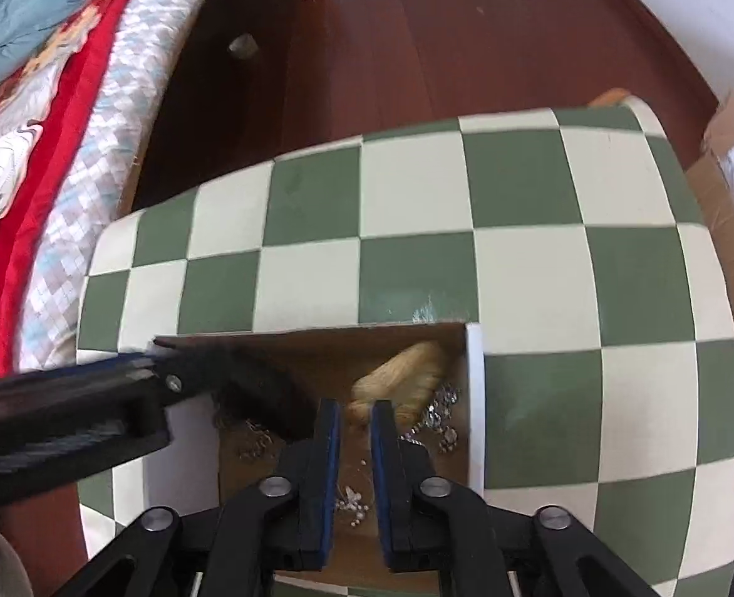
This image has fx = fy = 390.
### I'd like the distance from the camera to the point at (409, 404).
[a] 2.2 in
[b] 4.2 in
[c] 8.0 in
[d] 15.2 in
[c] 8.0 in

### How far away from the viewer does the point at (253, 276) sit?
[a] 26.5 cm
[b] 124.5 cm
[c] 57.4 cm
[a] 26.5 cm

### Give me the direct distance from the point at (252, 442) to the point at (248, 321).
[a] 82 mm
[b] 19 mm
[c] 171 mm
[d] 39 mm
[a] 82 mm

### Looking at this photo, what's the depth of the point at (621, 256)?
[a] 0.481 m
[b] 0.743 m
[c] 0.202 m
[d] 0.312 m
[c] 0.202 m

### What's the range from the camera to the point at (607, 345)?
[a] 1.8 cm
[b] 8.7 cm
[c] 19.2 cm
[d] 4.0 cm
[c] 19.2 cm

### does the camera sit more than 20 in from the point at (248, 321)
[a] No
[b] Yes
[a] No

